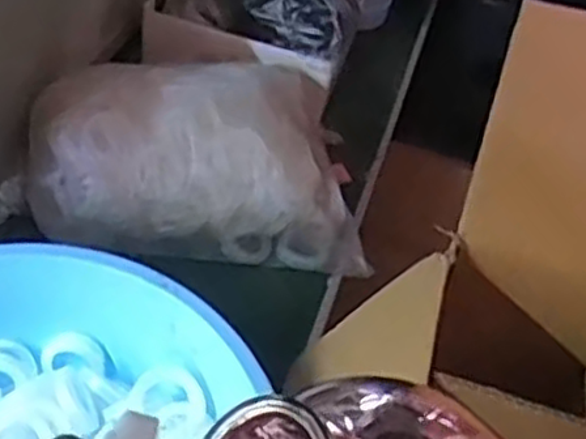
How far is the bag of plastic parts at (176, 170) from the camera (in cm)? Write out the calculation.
Edges: (28, 142), (346, 173)
Physical size ≈ 33.1 cm
Apparent size = √((346 - 28)² + (173 - 142)²) = 320 px
Focal length ≈ 830 px
Depth = focal length × physical size / apparent size = 830 × 33.1 / 320 = 85.9 cm
